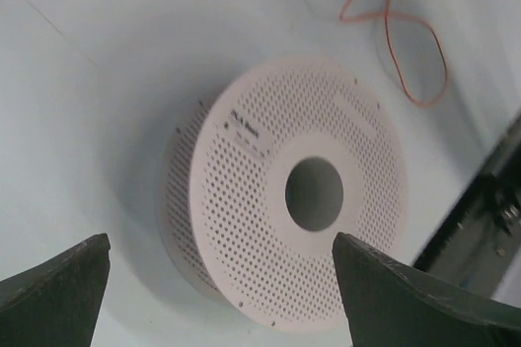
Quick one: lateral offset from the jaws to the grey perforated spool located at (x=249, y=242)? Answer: Roughly 17 mm right for the grey perforated spool.
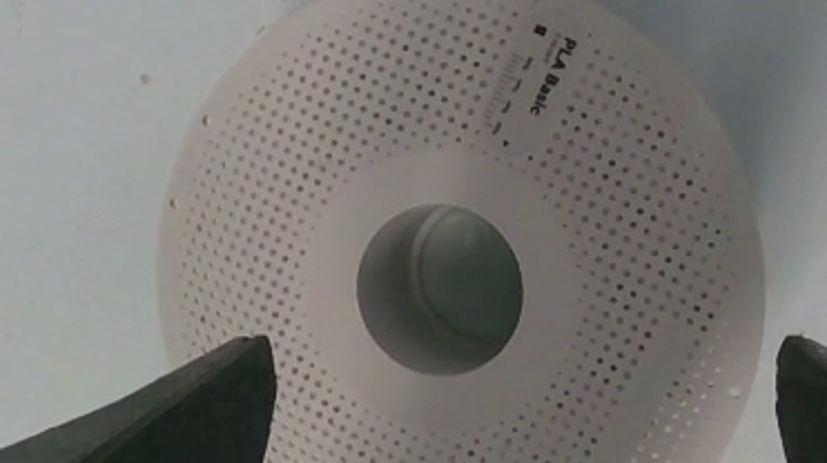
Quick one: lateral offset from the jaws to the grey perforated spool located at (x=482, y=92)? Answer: Roughly 13 mm left for the grey perforated spool.
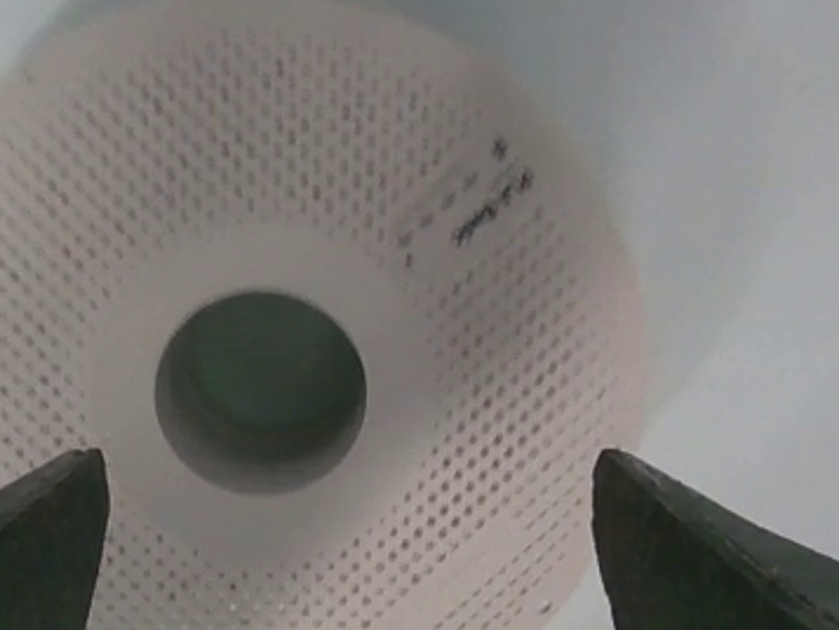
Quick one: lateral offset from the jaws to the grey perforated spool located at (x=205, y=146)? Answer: Roughly 35 mm left for the grey perforated spool.
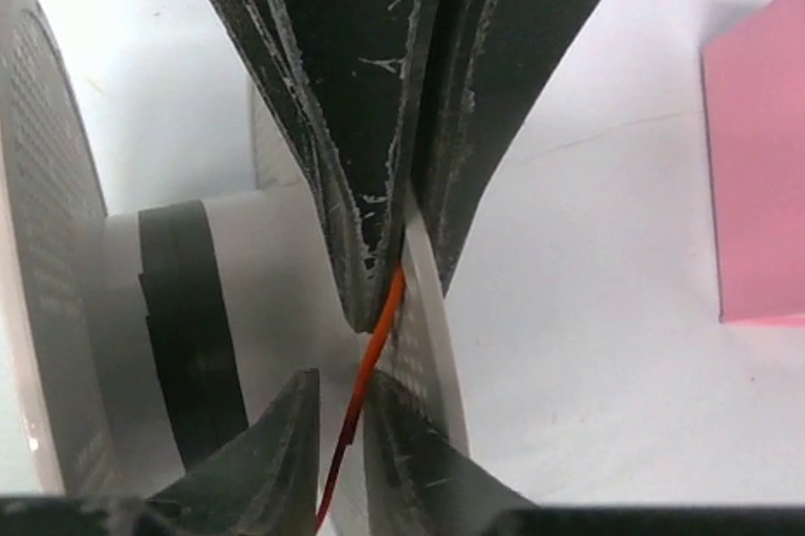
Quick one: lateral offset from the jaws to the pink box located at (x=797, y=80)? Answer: Roughly 226 mm right for the pink box.
